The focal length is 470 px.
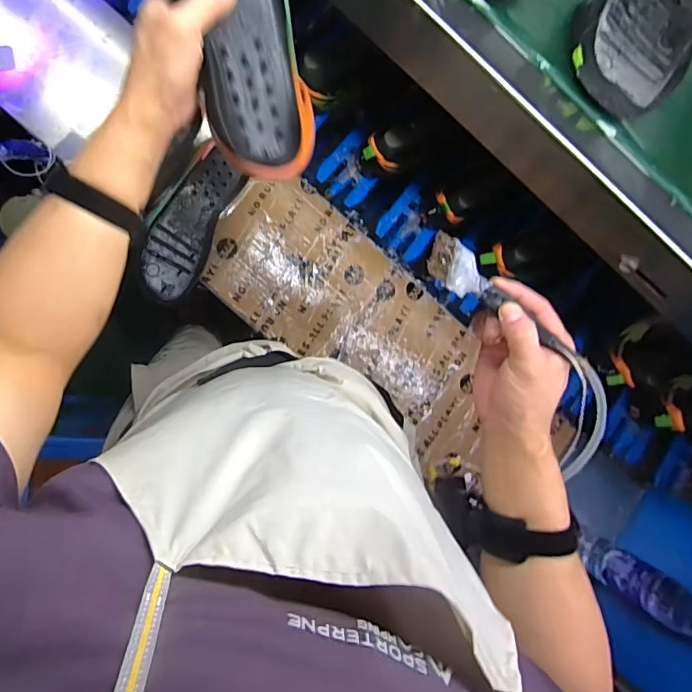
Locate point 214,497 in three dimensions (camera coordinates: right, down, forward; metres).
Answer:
(-0.073, 0.078, 0.256)

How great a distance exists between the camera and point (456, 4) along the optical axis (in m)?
0.416

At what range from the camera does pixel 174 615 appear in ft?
0.660

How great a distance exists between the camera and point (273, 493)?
0.259m

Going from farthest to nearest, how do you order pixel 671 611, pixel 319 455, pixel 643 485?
pixel 643 485 > pixel 671 611 > pixel 319 455

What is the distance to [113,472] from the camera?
25.8 cm

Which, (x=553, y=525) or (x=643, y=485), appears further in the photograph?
(x=643, y=485)

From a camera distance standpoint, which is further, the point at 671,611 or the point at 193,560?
the point at 671,611

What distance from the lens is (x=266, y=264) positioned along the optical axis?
752 millimetres

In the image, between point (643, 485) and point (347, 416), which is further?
point (643, 485)

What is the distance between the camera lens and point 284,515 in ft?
0.805

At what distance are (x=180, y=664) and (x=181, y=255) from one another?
0.586m

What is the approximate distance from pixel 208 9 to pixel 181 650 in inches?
15.41

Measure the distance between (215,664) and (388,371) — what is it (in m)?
0.655

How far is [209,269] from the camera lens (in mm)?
721

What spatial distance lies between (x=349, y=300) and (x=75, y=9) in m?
0.656

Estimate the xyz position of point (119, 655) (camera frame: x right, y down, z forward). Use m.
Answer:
(-0.085, 0.110, 0.178)

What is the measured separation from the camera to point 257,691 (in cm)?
19.8

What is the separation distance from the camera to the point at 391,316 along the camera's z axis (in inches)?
32.81

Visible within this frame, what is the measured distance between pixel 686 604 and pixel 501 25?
2.751ft

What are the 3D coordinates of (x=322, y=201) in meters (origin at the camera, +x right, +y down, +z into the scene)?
(-0.049, -0.246, 0.770)

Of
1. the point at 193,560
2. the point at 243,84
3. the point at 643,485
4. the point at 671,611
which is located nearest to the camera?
the point at 193,560

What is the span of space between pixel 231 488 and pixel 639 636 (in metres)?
0.902
